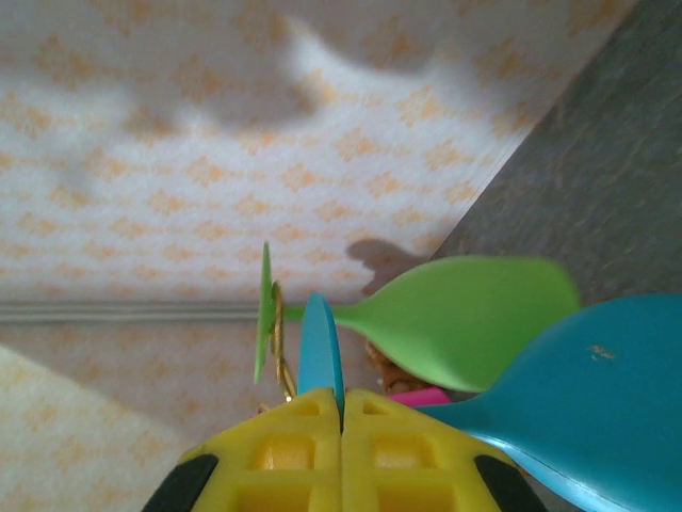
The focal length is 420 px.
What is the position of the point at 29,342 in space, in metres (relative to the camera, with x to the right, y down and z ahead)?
(-0.617, 0.176, 0.805)

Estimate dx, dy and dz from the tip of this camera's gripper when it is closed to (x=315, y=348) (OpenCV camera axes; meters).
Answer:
(-0.009, -0.007, 0.032)

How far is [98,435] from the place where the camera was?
29.67 inches

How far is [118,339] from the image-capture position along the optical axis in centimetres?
84.5

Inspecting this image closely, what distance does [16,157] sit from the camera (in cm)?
49.6

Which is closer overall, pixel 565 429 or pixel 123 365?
pixel 565 429

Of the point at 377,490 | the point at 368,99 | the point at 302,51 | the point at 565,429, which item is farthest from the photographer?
the point at 368,99

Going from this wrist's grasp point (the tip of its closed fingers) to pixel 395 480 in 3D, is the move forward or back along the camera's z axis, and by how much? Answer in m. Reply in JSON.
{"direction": "back", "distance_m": 0.035}

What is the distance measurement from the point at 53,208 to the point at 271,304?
0.539m

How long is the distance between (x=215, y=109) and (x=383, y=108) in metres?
0.191

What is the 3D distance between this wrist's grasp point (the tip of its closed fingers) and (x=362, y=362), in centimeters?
86.8

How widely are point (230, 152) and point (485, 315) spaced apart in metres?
0.408

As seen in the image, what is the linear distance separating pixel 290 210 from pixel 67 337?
0.556 m

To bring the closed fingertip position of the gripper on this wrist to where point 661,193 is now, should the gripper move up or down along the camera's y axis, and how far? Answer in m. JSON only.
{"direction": "up", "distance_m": 0.087}

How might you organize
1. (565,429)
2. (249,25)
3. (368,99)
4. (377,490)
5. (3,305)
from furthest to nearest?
(3,305), (368,99), (249,25), (565,429), (377,490)

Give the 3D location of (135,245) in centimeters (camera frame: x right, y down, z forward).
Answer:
(-34.5, -1.1, 68.3)

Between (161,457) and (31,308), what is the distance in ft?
1.282

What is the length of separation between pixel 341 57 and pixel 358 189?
8.60 inches

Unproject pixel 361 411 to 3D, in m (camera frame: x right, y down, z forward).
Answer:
(0.003, 0.030, 0.079)

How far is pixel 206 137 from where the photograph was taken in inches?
19.62

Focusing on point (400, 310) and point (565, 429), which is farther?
point (400, 310)

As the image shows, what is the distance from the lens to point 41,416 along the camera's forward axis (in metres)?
0.749

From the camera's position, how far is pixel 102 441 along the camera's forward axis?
75.2 cm

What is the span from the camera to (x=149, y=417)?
0.787 m

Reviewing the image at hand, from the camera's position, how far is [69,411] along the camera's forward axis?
2.505 ft

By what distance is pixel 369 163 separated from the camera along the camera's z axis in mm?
567

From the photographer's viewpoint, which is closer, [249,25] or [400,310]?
[400,310]
